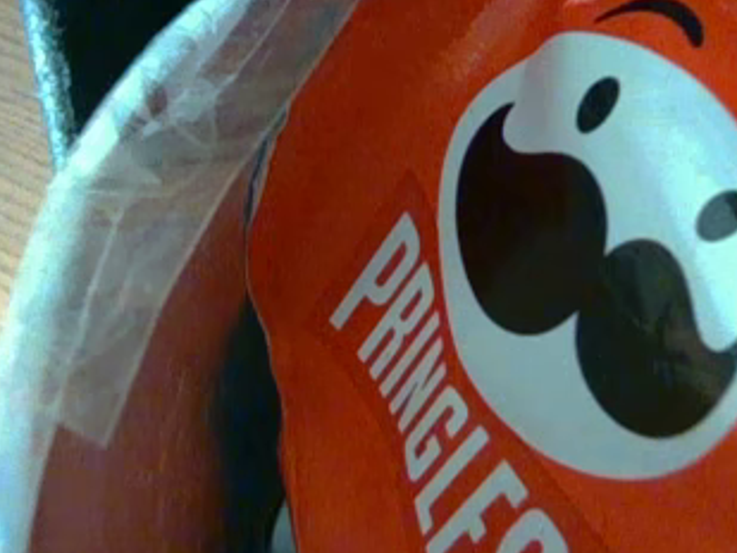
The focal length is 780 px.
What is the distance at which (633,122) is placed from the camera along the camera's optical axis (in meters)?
0.064

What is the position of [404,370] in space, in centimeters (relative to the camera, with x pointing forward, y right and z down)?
(7.6, 0.4, 0.9)

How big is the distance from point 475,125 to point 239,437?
0.042m

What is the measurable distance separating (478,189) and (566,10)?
1.9 centimetres

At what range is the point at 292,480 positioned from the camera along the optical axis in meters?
0.082

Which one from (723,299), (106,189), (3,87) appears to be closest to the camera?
(723,299)

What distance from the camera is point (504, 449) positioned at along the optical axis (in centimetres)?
6.5

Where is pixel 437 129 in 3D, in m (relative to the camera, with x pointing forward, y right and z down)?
(0.079, 0.007, -0.015)

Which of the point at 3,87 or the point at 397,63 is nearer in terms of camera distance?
the point at 397,63

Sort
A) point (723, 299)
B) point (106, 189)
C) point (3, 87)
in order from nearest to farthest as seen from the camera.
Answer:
point (723, 299) < point (106, 189) < point (3, 87)

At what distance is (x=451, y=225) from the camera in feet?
0.247

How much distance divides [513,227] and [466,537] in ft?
0.090

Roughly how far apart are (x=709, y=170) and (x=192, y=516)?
0.057 meters

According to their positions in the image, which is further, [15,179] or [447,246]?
[15,179]

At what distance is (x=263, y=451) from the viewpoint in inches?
3.51

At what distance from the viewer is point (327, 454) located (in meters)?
0.079

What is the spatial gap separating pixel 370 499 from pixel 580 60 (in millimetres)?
45

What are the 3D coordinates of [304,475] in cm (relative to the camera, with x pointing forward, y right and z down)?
(8.1, -0.6, 2.0)

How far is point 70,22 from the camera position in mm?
89

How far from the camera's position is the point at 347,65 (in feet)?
0.282

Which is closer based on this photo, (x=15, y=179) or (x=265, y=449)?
(x=265, y=449)

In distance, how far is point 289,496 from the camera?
0.081 metres
